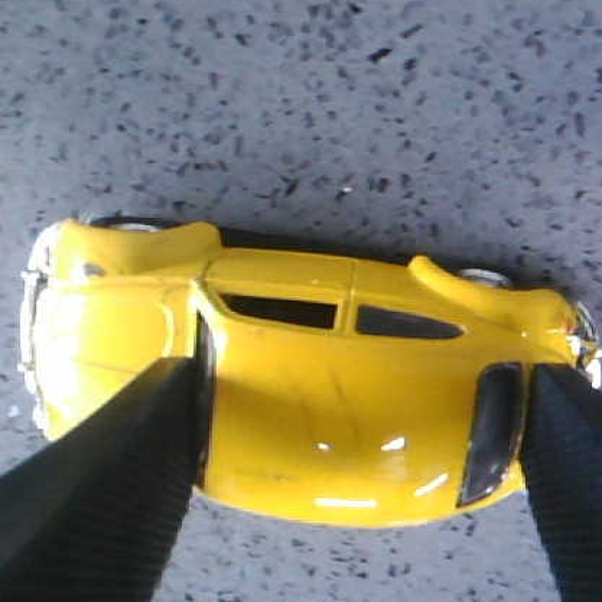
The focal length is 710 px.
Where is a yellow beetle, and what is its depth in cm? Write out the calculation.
Location: (364, 399)
Edge pixels: (283, 517), (323, 255)
Apparent size = √((323 - 283)² + (517 - 255)²) = 265 px
Actual size ≈ 4.4 cm
Distance = focal length × actual size / apparent size = 710 × 4.4 / 265 = 11.8 cm
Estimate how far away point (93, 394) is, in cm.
11.6
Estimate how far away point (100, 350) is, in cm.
11.6
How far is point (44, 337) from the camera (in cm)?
12.1
